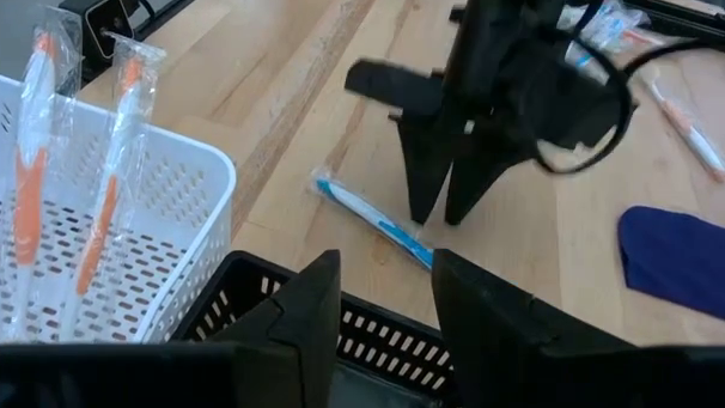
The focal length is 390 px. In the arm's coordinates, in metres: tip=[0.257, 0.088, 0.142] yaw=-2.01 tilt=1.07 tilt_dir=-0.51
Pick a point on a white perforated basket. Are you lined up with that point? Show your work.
White perforated basket: at (190, 220)
Going straight down, the gripper lands at: (333, 392)
Error right in the image ≈ -0.098 m
Error up in the image ≈ 0.091 m
Image right, in the arm's axes = (cos(yaw), sin(yaw)) = (cos(-2.01), sin(-2.01)) = (-0.425, -0.905)
Image up, in the arm's axes = (-sin(yaw), cos(yaw)) = (0.905, -0.425)
Move = error right × image right + error up × image up = -0.098 × (-0.425, -0.905) + 0.091 × (0.905, -0.425) = (0.124, 0.050) m
Target = tip + move = (0.257, 0.088) + (0.124, 0.050) = (0.381, 0.138) m
Length of the move = √(0.124² + 0.050²) = 0.134 m
Lined up (within 0.02 m)? 0.134 ≥ 0.02, so no
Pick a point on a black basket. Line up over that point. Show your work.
Black basket: at (358, 328)
Going straight down, the gripper lands at: (333, 392)
Error right in the image ≈ 0.010 m
Error up in the image ≈ 0.024 m
Image right, in the arm's axes = (cos(yaw), sin(yaw)) = (cos(-2.01), sin(-2.01)) = (-0.425, -0.905)
Image up, in the arm's axes = (-sin(yaw), cos(yaw)) = (0.905, -0.425)
Move = error right × image right + error up × image up = 0.010 × (-0.425, -0.905) + 0.024 × (0.905, -0.425) = (0.017, -0.019) m
Target = tip + move = (0.257, 0.088) + (0.017, -0.019) = (0.274, 0.069) m
Length of the move = √(0.017² + (-0.019)²) = 0.025 m
Lined up before moving (within 0.02 m)? 0.025 ≥ 0.02, so no
